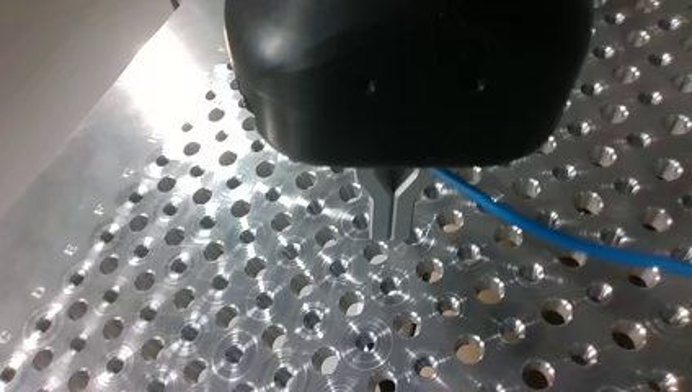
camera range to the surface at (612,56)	0.20 metres.
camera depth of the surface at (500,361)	0.15 metres.
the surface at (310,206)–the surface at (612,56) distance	0.13 metres.
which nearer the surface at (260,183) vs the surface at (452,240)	The surface at (452,240).
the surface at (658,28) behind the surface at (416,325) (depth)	0.04 metres.
